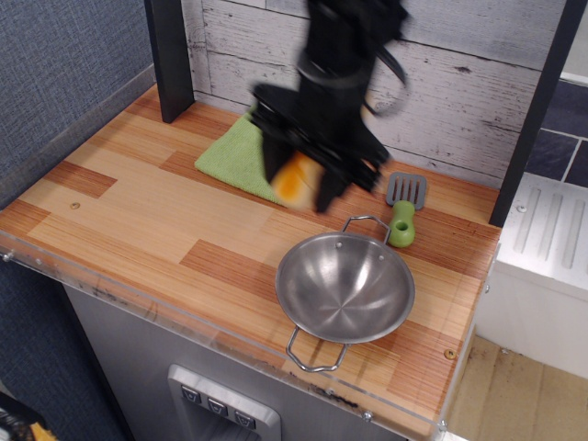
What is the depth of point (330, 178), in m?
0.360
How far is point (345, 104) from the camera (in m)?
0.337
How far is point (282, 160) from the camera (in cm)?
39.5
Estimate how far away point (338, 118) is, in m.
0.339
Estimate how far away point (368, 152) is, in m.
0.344
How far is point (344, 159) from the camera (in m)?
0.354
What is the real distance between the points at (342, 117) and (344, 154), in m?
0.025
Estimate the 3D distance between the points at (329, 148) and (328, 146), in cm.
0.2
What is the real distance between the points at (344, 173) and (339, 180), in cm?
0.7
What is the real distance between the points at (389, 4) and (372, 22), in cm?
1.3
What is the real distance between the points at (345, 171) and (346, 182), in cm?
1.4
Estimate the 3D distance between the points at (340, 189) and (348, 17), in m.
0.112
